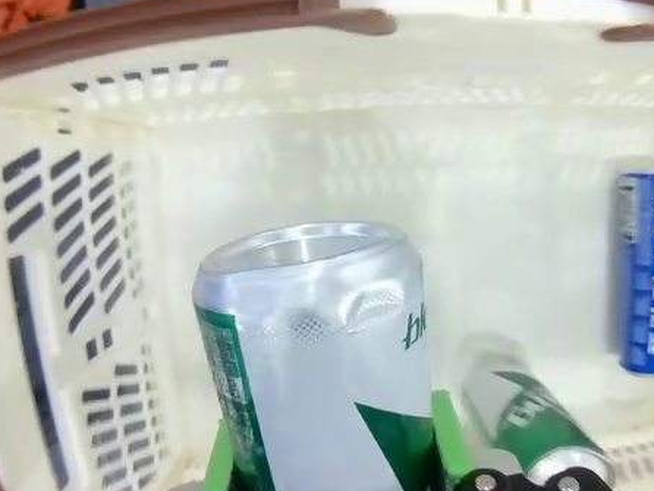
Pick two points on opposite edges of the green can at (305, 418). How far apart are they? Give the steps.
Actual size ≈ 4.9 cm
Edge pixels: (227, 425), (432, 407)
Size in pixels = √((432 − 227)² + (425 − 407)²) = 206 px
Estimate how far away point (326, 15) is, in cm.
12.9
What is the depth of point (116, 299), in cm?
27.9
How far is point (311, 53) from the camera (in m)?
0.168
